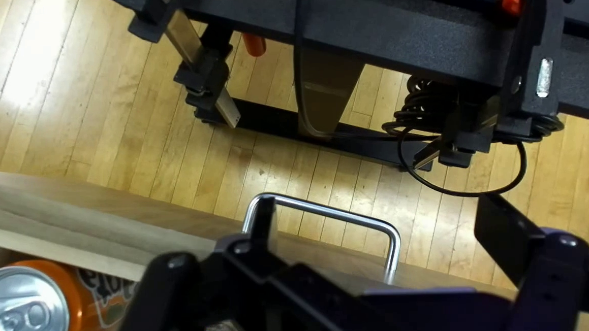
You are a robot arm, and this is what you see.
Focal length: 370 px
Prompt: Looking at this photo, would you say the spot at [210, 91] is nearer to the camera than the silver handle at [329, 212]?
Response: no

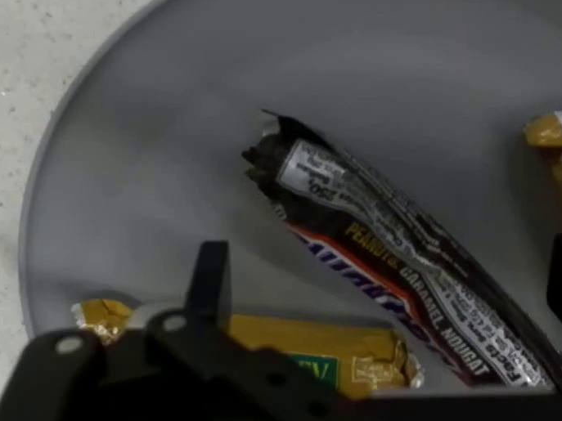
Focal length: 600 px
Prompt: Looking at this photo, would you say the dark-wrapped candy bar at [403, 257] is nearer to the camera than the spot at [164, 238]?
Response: yes

